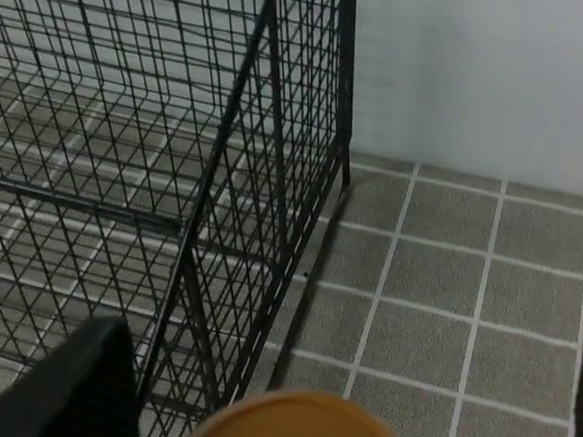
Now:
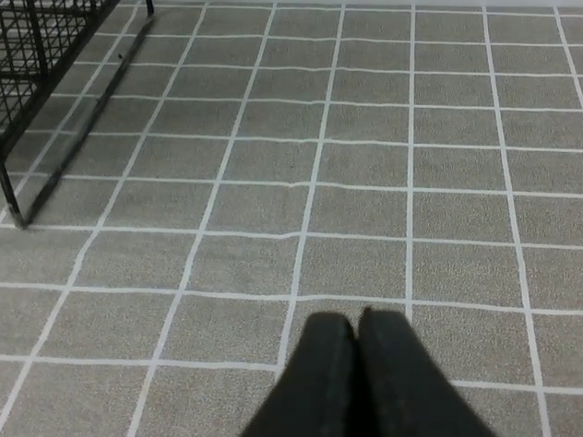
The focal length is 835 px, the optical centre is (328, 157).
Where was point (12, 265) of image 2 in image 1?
out of view
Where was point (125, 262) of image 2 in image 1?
out of view
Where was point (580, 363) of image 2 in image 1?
out of view
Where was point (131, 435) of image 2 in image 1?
out of view
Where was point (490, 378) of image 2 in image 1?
out of view
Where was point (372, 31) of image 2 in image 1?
out of view
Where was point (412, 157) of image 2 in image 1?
out of view
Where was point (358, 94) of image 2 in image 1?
out of view
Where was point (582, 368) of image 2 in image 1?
out of view
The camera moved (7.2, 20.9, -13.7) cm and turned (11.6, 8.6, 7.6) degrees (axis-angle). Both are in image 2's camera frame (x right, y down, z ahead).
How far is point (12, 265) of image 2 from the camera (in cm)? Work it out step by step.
Same point in image 1: out of view, so can't triangulate
Depth by eye ≈ 38.4 cm
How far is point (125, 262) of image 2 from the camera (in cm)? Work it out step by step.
Same point in image 1: out of view, so can't triangulate
Depth by eye ≈ 38.2 cm
